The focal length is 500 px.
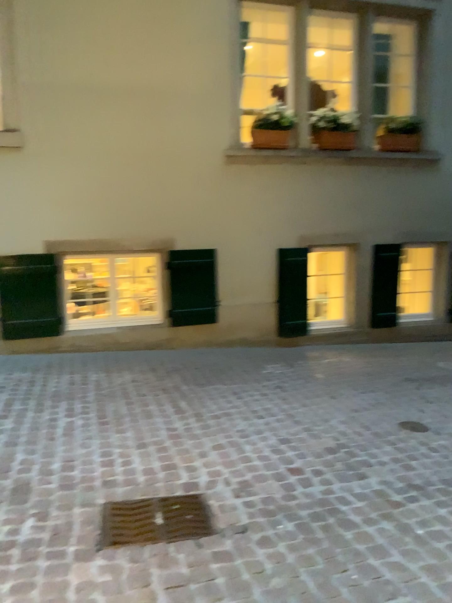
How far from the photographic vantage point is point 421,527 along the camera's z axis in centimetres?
220

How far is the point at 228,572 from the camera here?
1891 mm

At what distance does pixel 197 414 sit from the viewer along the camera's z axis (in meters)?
3.51

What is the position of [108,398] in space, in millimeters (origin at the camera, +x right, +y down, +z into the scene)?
(-882, 779, 3762)

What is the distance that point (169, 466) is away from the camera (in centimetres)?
277

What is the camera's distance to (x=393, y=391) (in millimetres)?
4133

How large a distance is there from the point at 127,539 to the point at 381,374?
311cm

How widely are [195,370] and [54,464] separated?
1.97m

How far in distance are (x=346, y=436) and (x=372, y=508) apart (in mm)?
871

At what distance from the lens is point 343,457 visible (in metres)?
2.91

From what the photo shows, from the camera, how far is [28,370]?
4375 mm

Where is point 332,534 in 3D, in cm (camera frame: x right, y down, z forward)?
(46, 103, 214)

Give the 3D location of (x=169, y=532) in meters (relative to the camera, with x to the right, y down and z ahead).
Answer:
(-0.24, 1.03, 2.16)

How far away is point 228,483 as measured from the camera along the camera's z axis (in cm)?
260

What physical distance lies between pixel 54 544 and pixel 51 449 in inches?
36.0

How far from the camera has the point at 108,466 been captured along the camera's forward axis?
8.97ft
